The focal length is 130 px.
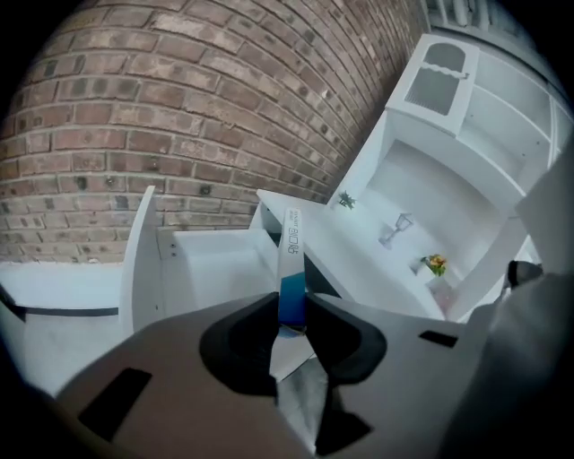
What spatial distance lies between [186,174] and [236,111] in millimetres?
223

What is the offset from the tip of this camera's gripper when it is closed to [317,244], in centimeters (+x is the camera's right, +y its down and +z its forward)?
(5.2, -2.1, 16.3)

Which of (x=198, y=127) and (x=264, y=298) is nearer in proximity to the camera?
(x=264, y=298)

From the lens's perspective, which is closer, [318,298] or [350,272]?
[318,298]

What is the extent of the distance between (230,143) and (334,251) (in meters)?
0.403

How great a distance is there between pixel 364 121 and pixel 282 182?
561 mm

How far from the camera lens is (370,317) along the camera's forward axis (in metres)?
0.054

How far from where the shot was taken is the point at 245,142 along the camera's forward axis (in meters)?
0.359

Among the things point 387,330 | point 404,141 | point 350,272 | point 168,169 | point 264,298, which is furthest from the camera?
point 404,141

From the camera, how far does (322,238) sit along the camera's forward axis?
11.93 inches

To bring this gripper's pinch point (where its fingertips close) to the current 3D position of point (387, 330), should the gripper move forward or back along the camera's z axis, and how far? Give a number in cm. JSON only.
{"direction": "back", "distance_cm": 6.8}

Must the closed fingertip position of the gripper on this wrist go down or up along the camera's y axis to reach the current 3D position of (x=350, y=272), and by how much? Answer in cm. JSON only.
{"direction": "down", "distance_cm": 3.2}

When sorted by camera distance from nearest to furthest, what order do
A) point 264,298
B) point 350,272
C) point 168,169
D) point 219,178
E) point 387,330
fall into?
point 387,330 → point 264,298 → point 350,272 → point 168,169 → point 219,178

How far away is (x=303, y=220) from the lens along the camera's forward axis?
0.335 m

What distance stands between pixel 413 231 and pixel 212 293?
33.44 inches

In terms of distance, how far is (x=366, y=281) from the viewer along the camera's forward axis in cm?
24.8

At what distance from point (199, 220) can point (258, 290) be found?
0.328 m

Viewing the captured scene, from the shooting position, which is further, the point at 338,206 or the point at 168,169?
the point at 338,206

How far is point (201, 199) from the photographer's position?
397 mm

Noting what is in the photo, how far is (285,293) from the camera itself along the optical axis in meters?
0.100

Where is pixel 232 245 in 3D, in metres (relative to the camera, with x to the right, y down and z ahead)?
(-0.166, 0.049, 0.382)

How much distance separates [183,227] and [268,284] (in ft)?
1.193

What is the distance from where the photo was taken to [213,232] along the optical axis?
32.4 centimetres

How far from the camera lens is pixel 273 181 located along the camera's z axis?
520 millimetres

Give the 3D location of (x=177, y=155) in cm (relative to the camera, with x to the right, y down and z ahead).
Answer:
(-29.6, -19.4, 27.3)

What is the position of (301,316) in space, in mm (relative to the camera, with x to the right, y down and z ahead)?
(10, 66, 90)

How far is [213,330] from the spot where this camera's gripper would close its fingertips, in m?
0.077
